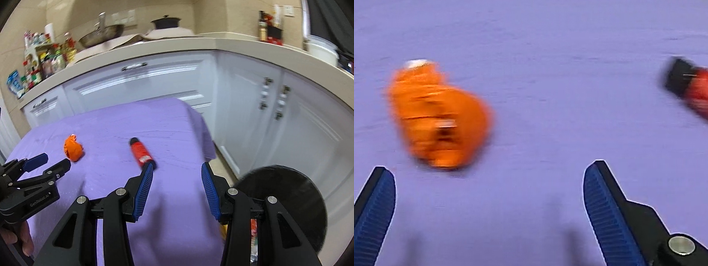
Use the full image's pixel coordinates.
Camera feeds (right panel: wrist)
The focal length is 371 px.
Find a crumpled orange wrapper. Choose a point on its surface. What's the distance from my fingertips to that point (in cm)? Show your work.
Where the fingertips would meet: at (488, 178), depth ≈ 13.1 cm
Crumpled orange wrapper: at (440, 121), depth ≈ 16.4 cm
Ahead = object depth − fingertip depth = 16.4 − 13.1 = 3.3 cm
Right of the fingertips ≈ -2.2 cm
Down from the fingertips ≈ -1.7 cm
Total distance = √(ahead² + right² + down²) = √(3.3² + (-2.2)² + (-1.7)²) = 4.3 cm
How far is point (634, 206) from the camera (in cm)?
9.2
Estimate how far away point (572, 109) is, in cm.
20.2
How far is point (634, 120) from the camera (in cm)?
19.1
